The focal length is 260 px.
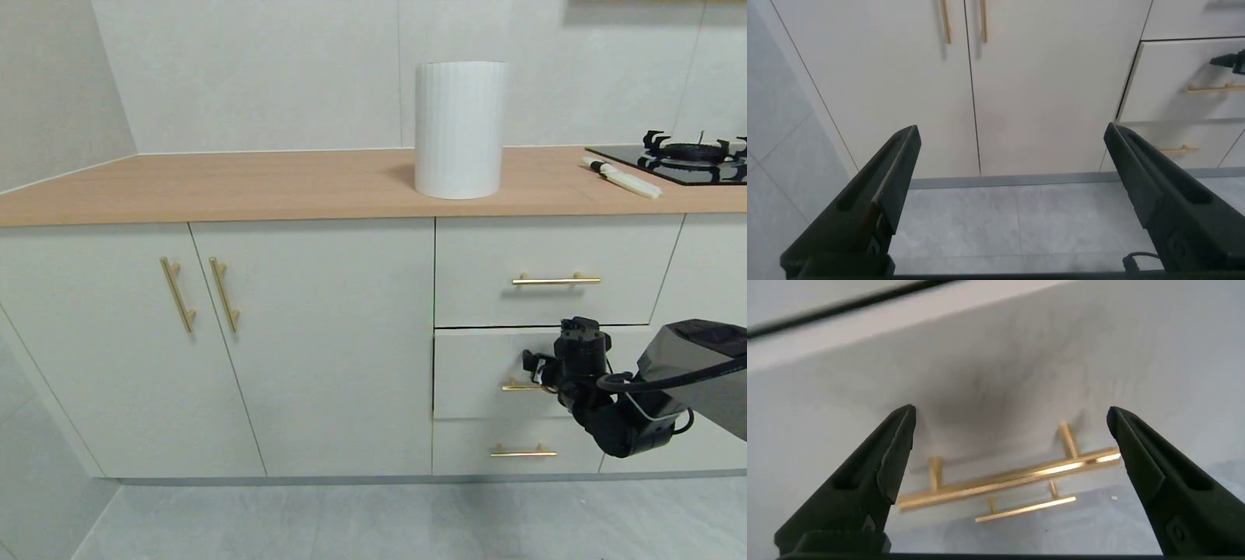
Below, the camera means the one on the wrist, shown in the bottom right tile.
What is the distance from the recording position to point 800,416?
141 millimetres

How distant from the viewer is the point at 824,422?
147 mm

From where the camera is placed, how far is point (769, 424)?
143mm

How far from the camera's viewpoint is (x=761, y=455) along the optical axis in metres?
0.160

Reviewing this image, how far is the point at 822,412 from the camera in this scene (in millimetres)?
141
